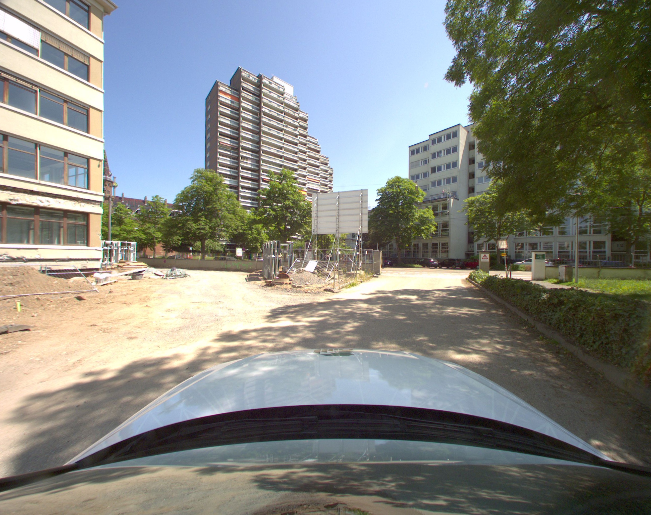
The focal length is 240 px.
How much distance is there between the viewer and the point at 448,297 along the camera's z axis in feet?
30.2

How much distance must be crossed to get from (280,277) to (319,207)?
9.82 m

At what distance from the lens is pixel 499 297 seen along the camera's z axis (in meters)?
8.29

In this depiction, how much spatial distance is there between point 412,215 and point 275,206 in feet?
69.0

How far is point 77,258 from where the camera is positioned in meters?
17.9

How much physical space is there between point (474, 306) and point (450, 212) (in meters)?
39.4

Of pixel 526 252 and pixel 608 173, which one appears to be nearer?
pixel 608 173

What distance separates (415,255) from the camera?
153 ft

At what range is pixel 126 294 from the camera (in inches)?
398

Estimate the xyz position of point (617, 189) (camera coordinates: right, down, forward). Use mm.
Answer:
(11625, -2660, 9856)

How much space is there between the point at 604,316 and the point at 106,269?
2885 centimetres

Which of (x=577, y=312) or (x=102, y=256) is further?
(x=102, y=256)

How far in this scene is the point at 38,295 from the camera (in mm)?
8578

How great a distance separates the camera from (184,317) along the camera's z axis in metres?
6.54

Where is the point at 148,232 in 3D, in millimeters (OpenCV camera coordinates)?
(-25830, -3346, 34555)

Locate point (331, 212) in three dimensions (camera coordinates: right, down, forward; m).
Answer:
(0.13, -3.68, 20.84)

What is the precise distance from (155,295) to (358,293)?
853 centimetres

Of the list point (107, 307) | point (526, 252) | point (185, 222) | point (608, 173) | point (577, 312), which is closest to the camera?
point (577, 312)

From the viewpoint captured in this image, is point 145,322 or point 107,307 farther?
point 107,307

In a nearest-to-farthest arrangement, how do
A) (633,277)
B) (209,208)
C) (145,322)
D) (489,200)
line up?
(145,322), (489,200), (633,277), (209,208)

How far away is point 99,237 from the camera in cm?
1918

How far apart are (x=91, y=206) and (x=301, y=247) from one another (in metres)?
33.5

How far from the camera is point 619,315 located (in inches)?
117
